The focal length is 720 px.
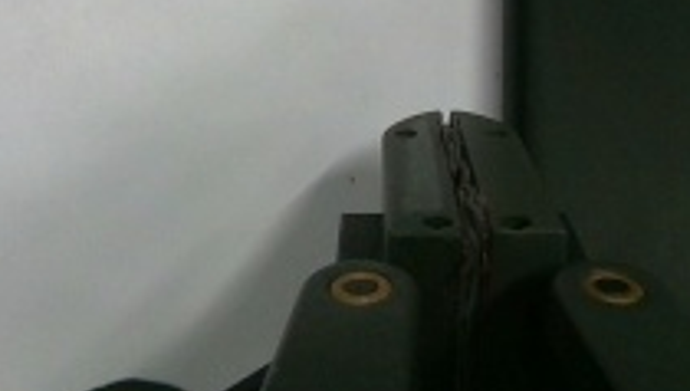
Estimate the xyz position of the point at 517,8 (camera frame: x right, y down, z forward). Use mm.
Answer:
(29, -32, 119)

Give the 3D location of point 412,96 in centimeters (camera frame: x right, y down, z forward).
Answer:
(1.1, -1.7, 11.9)

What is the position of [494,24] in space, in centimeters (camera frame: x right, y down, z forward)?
(2.7, -3.0, 12.4)

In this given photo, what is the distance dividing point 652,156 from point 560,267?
0.046 metres

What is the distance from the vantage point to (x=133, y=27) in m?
0.123

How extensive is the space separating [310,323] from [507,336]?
2.3cm

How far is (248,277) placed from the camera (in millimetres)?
108

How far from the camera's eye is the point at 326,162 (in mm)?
114

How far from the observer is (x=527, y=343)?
0.077m

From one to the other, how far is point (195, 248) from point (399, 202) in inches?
1.63

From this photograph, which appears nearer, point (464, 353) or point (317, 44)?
point (464, 353)

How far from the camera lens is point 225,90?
0.389ft

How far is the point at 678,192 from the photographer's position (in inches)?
4.22

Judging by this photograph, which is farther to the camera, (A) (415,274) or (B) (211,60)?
(B) (211,60)

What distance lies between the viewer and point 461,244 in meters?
0.074

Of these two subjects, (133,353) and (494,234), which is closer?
(494,234)

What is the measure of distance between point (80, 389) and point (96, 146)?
0.122 feet

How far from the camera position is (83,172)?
0.113 metres

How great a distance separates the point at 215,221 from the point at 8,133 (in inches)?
1.46

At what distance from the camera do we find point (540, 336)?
7.4cm

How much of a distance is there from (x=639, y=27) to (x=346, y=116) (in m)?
0.051
